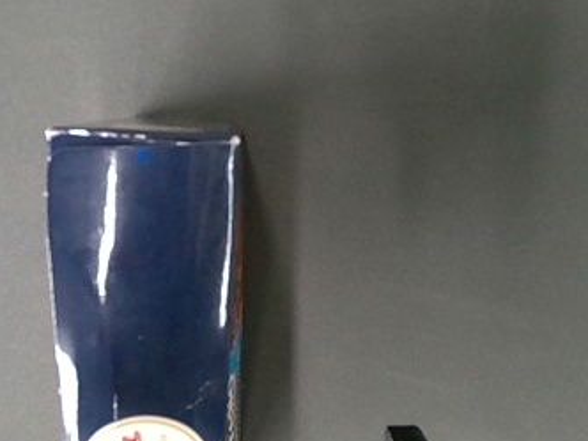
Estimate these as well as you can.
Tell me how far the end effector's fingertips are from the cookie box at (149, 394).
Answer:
0.9 in
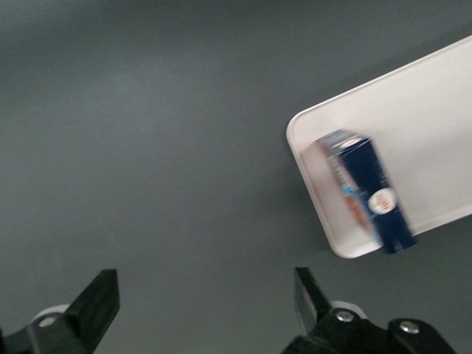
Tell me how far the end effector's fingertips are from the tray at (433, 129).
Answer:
17.4 in
